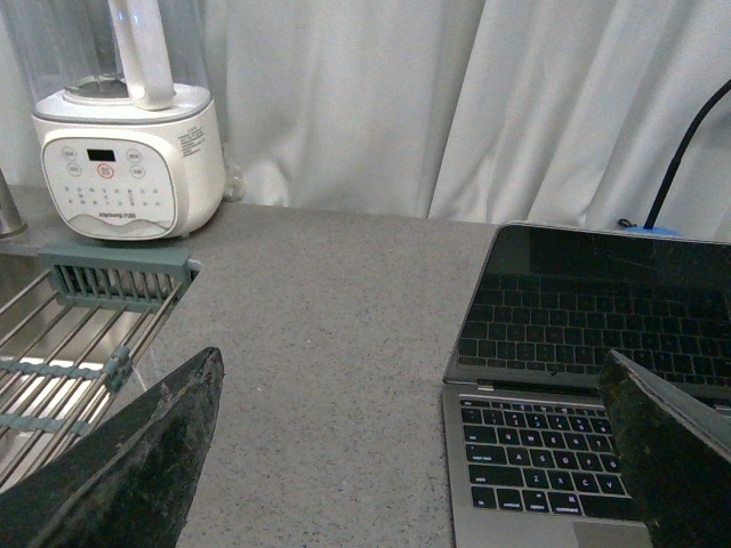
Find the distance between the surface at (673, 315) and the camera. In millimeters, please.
342 millimeters.

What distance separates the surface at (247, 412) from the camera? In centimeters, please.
About 39.3 centimeters.

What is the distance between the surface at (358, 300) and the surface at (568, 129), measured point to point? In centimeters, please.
38.5 centimeters or so.

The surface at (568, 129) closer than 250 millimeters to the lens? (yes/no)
No

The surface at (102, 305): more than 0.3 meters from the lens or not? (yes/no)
Yes

